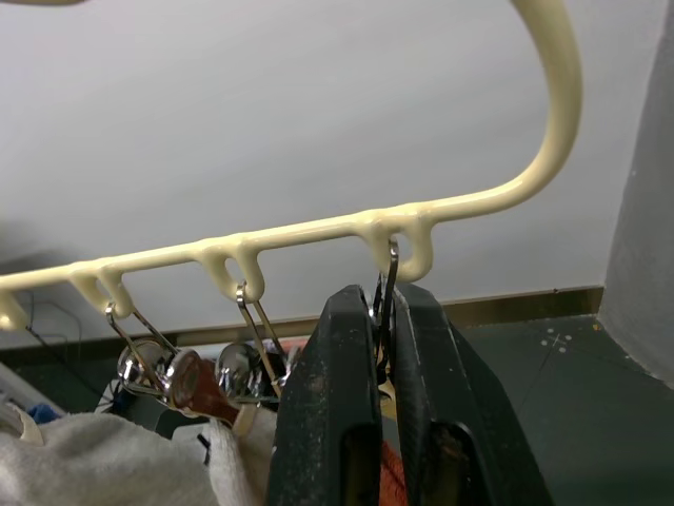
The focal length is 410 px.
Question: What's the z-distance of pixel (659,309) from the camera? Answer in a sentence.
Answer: The depth is 81.2 cm.

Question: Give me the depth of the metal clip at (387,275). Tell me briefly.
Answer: 10.1 cm.

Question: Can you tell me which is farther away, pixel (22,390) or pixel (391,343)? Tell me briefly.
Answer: Looks like pixel (22,390).

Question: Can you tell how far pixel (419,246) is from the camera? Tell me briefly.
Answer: About 10.6 cm.

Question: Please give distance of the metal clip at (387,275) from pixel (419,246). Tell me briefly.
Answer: Estimated: 1.3 cm.

